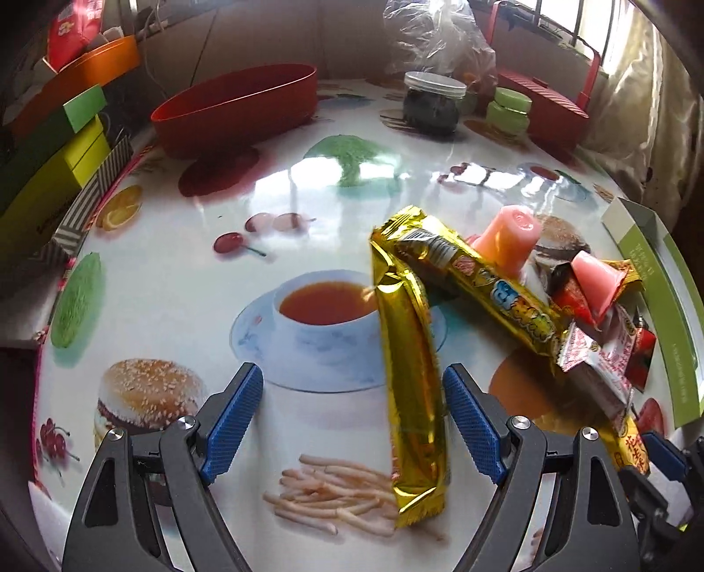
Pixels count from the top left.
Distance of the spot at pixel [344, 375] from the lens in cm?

12.1 cm

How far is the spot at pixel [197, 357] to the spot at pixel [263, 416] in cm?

4.8 cm

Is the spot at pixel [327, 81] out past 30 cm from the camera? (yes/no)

Yes

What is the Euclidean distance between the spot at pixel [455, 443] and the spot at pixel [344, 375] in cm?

6.2 cm

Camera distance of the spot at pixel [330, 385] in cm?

11.9 cm

